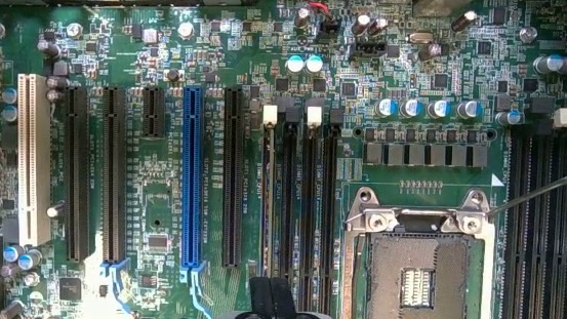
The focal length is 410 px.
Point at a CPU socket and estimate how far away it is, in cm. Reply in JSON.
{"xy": [418, 271], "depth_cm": 20.4}
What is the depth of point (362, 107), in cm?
20.3
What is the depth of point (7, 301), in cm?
21.8
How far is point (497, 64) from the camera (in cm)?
19.9
